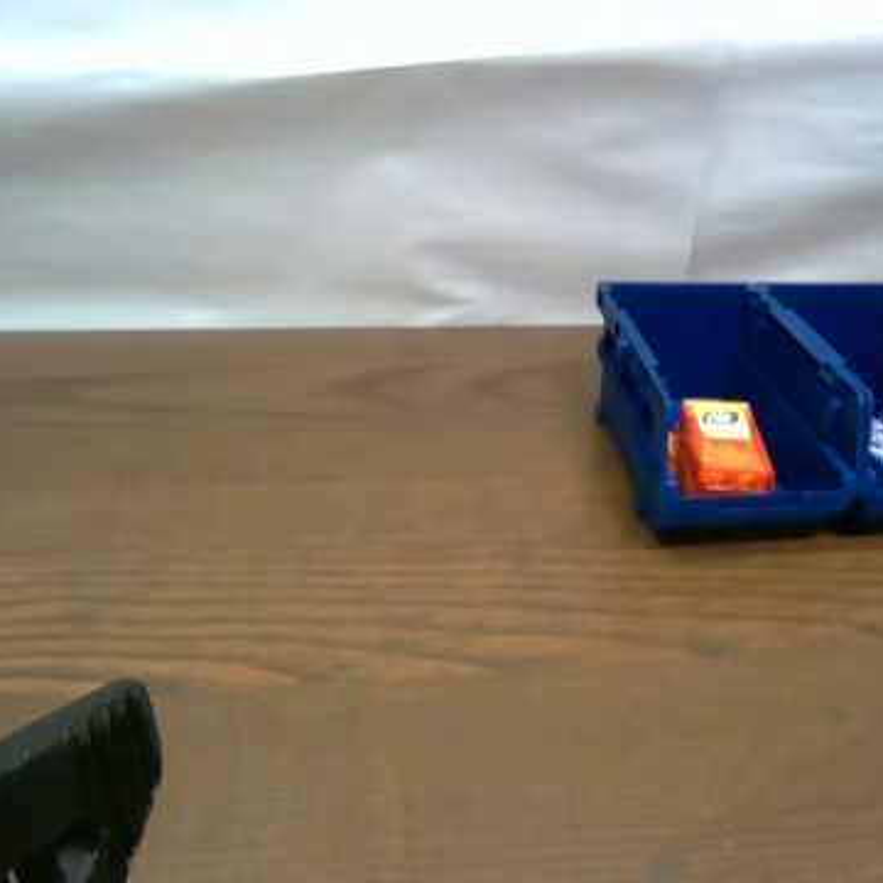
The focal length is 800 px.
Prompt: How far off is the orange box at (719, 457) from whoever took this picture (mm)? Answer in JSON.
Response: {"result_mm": 389}

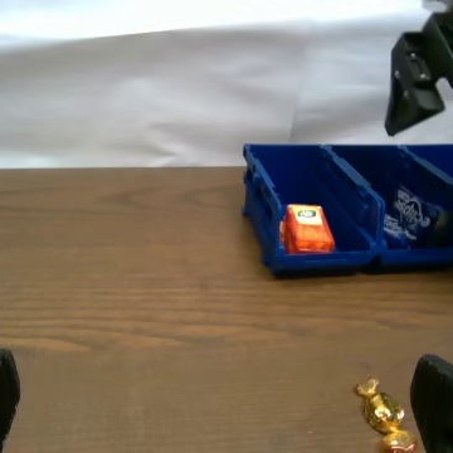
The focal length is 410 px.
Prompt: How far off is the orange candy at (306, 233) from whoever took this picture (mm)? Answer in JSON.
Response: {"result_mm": 390}

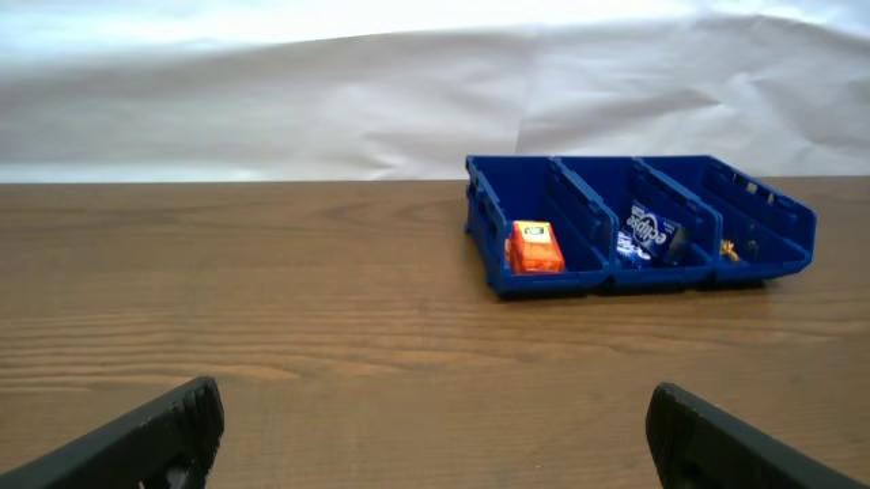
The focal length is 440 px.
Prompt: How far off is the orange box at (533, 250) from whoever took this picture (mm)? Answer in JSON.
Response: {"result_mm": 390}

